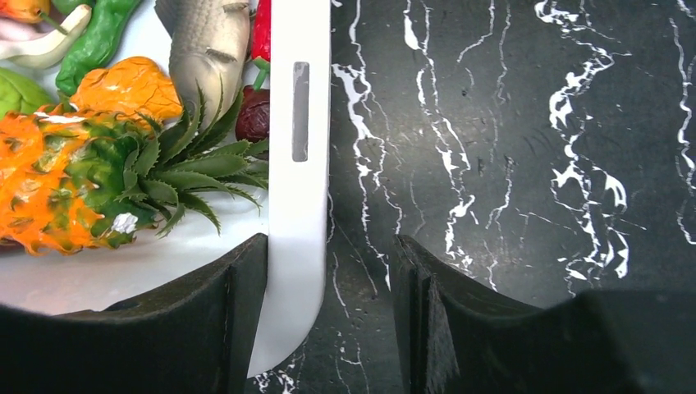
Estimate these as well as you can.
the food at [93, 49] side relative to gripper (left/right): left
side offset from the gripper to the pineapple at [105, 176]: 13.0 cm to the left
the pineapple at [105, 176] forward offset from the gripper tips along the approach axis: 6.0 cm
